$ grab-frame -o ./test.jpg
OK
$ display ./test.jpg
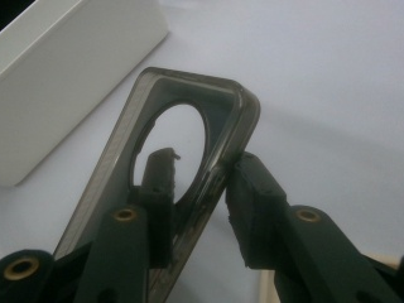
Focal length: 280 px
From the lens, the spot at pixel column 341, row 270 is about 55 mm away.
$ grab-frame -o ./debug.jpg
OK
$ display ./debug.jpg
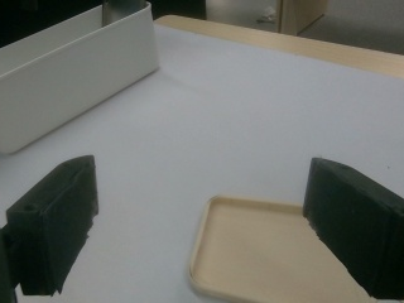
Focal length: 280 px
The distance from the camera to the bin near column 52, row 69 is 313 mm.
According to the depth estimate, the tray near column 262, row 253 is 212 mm from the camera.
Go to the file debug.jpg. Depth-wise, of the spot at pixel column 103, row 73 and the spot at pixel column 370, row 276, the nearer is the spot at pixel column 370, row 276.
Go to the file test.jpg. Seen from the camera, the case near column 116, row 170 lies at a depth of 120 mm.
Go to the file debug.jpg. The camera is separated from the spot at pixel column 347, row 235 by 81 mm.
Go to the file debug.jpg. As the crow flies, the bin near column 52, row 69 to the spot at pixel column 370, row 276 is 352 mm.
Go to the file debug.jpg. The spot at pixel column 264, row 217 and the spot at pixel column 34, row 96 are 291 mm apart.
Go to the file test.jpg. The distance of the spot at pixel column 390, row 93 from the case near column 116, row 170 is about 191 mm.
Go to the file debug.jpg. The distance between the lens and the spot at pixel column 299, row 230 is 222 mm.
